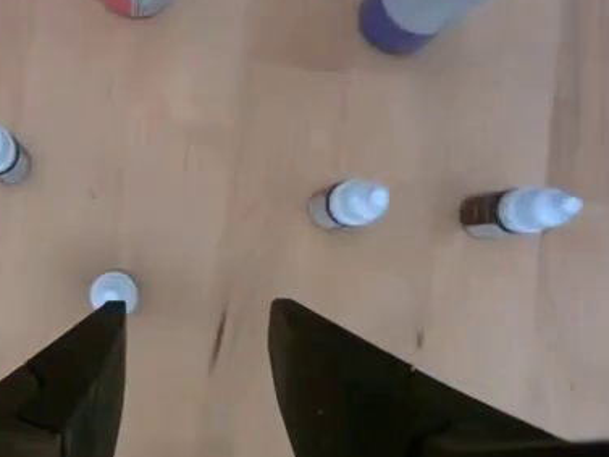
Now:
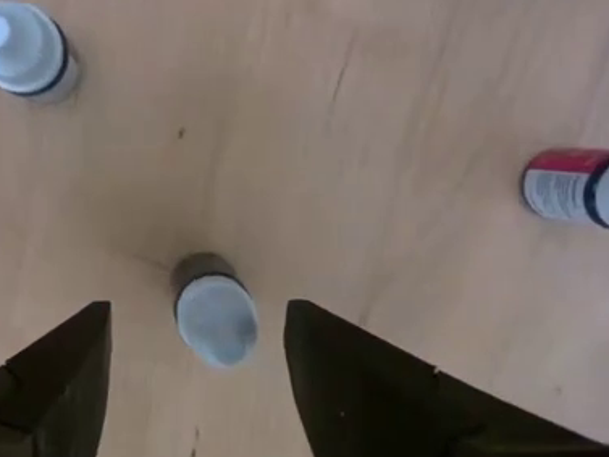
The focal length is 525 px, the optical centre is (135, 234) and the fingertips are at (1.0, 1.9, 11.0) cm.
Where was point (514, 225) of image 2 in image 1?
[309, 235]
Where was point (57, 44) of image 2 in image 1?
[11, 143]
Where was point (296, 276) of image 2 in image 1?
[174, 280]
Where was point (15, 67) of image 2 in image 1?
out of view
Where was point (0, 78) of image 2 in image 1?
out of view
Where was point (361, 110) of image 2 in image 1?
[200, 173]
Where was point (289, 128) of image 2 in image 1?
[159, 187]
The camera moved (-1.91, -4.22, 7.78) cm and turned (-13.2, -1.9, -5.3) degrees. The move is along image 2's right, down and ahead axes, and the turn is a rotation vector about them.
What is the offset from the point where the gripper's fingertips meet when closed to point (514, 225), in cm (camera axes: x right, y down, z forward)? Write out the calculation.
In image 1: (309, 235)
Lens distortion: small
Without the rotation = (309, 235) rotated by (13.2, 1.9, 5.3) degrees = (338, 129)
Disparity in x = 338 - 514 = -176 px
Pixels from centre = 338 - 135 = 203 px
Depth = (focal length * move right - pixels from centre * move ahead) / disparity = (525 * (-1.91) - 203 * 7.78) / (-176) = (-1002.75 - 1579.34) / (-176) = -2582.09 / (-176) = 14.7 cm
Right of the camera = (x - centre x) * depth / focal length = (514 - 135) * 14.7 / 525 = 10.6 cm
Down from the camera = (y - centre y) * depth / focal length = (225 - 234) * 14.7 / 525 = -0.3 cm
Offset = (right, down, depth) - fingertips = (10.6, -0.3, 14.7) - (1.0, 1.9, 11.0) = (9.6, -2.2, 3.7) cm
Between the fingers? no
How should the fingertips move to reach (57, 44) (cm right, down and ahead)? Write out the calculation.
In image 1: (11, 143)
Lens distortion: small
Without the rotation = (11, 143) rotated by (13.2, 1.9, 5.3) degrees = (36, 1)
Disparity in y = 1 - 44 = -43 px
Pixels from centre = 1 - 234 = -233 px
Depth = (focal length * move down - pixels from centre * move ahead) / disparity = (525 * (-4.22) - (-233) * 7.78) / (-43) = (-2215.5 - (-1812.74)) / (-43) = -402.76 / (-43) = 9.4 cm
Right of the camera = (x - centre x) * depth / focal length = (57 - 135) * 9.4 / 525 = -1.4 cm
Down from the camera = (y - centre y) * depth / focal length = (44 - 234) * 9.4 / 525 = -3.4 cm
Offset = (right, down, depth) - fingertips = (-1.4, -3.4, 9.4) - (1.0, 1.9, 11.0) = (-2.4, -5.3, -1.6) cm
Between the fingers? no
